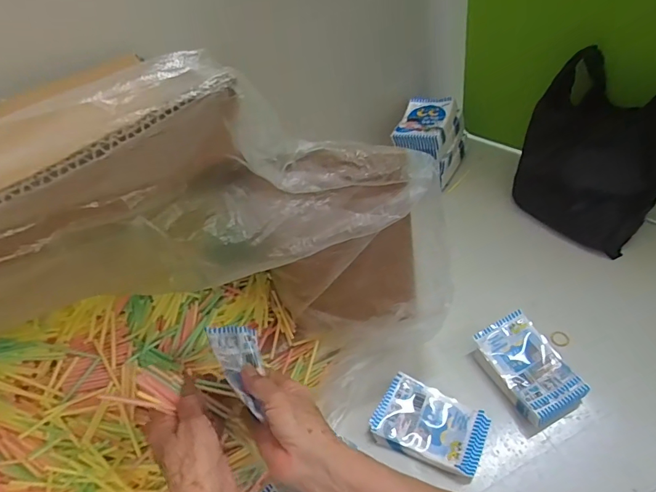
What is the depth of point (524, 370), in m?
0.489
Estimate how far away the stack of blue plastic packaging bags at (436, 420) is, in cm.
48.2
